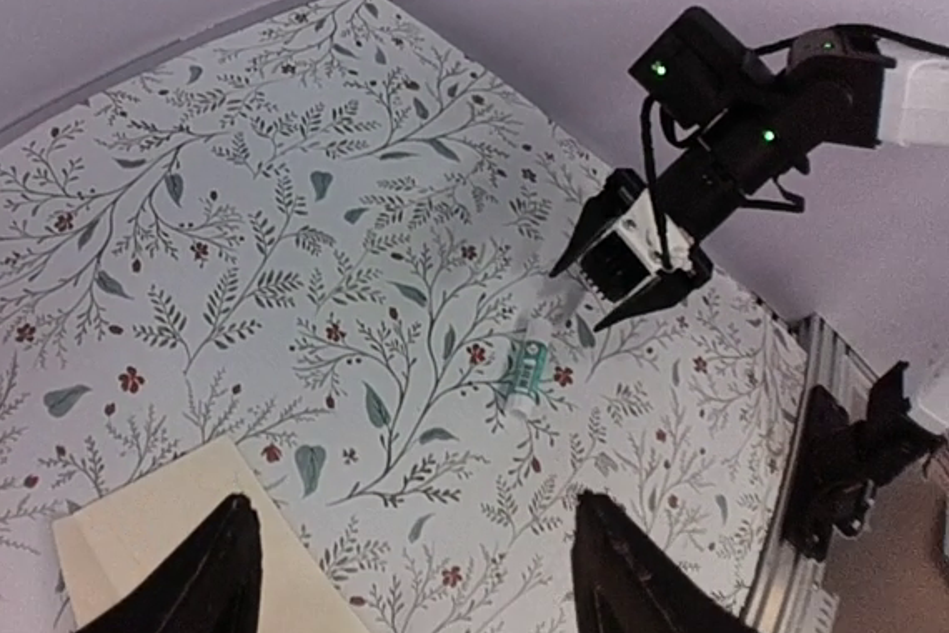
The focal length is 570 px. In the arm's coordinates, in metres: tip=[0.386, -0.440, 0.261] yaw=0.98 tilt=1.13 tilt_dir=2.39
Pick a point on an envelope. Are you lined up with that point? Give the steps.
Envelope: at (114, 540)
Spot straight below the gripper: (275, 574)
Error right in the image: about -0.096 m
Error up in the image: about 0.004 m
Image right, in the arm's axes = (cos(yaw), sin(yaw)) = (cos(0.98), sin(0.98)) = (0.557, 0.830)
Image up, in the arm's axes = (-sin(yaw), cos(yaw)) = (-0.830, 0.557)
Move = error right * image right + error up * image up = -0.096 * (0.557, 0.830) + 0.004 * (-0.830, 0.557) = (-0.057, -0.077) m
New position = tip + move = (0.386, -0.440) + (-0.057, -0.077) = (0.329, -0.517) m
Length of the move = sqrt((-0.057)^2 + (-0.077)^2) = 0.096 m
Lined up (within 0.02 m)? 0.096 >= 0.02, so no
